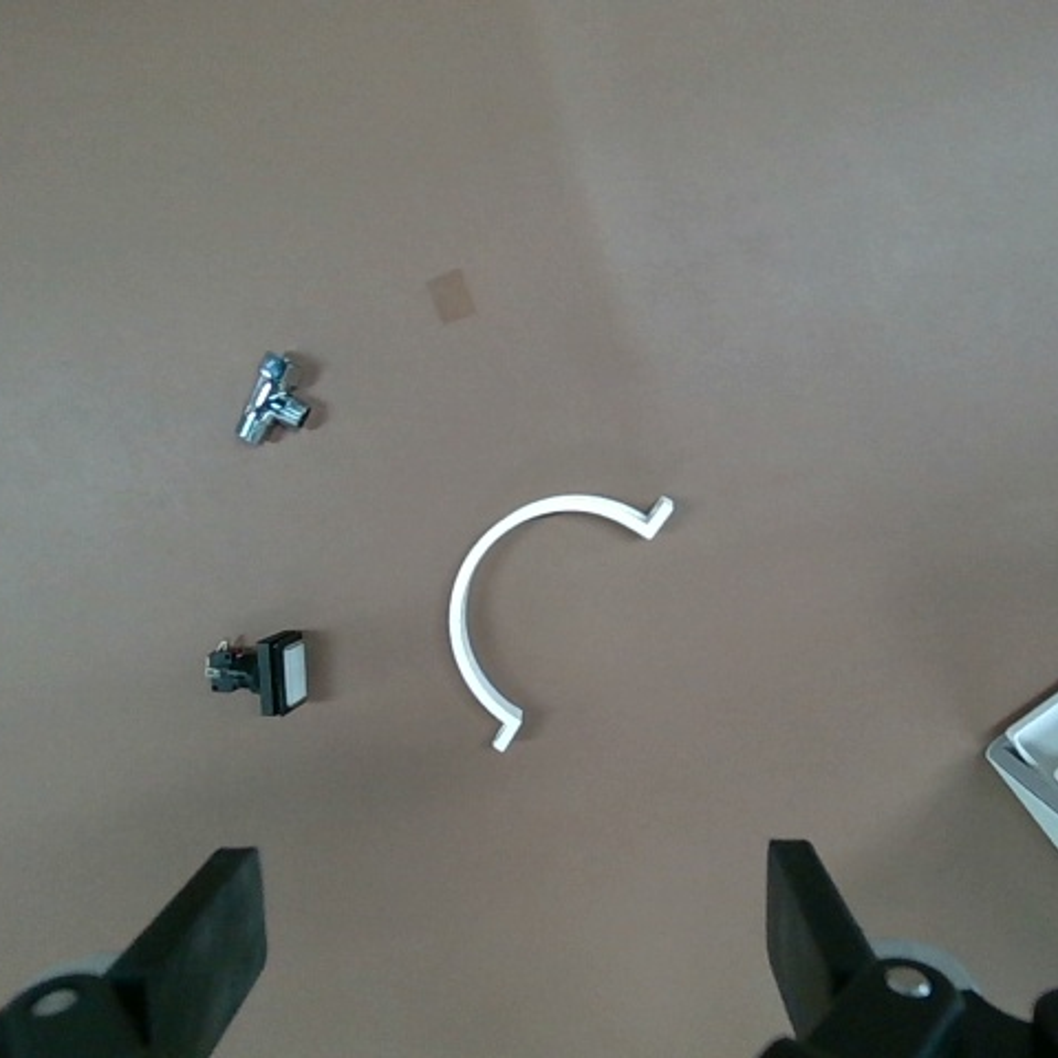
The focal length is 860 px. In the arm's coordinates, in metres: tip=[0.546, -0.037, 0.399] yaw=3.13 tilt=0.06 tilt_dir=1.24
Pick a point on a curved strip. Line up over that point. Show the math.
Curved strip: pixel (461, 609)
Where the gripper would land: (569, 544)
Offset right in the picture ~ -0.072 m
Offset up in the picture ~ -0.041 m
Picture right, in the arm's axes = (cos(yaw), sin(yaw)) = (cos(3.13), sin(3.13)) = (-1.000, 0.012)
Picture up, in the arm's axes = (-sin(yaw), cos(yaw)) = (-0.012, -1.000)
Move = offset right * picture right + offset up * picture up = -0.072 * (-1.000, 0.012) + (-0.041) * (-0.012, -1.000) = (0.072, 0.040) m
Goal = tip + move = (0.546, -0.037) + (0.072, 0.040) = (0.618, 0.003) m
Length of the move = sqrt(0.072**2 + 0.040**2) = 0.082 m
Already lined up (within 0.02 m)? 0.082 >= 0.02, so no
